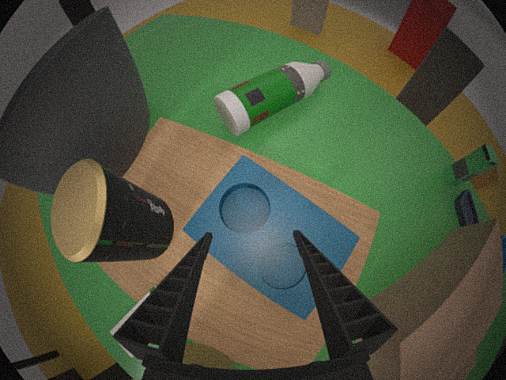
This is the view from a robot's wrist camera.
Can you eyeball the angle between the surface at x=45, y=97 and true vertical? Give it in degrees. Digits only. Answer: 0
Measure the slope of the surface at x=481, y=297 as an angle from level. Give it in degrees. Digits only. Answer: 0
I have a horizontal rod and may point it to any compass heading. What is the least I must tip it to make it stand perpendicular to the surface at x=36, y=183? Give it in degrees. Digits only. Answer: 3
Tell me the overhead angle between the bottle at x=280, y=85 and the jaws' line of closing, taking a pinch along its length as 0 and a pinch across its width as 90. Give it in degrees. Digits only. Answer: 34
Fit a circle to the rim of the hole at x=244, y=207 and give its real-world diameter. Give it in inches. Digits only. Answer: 2
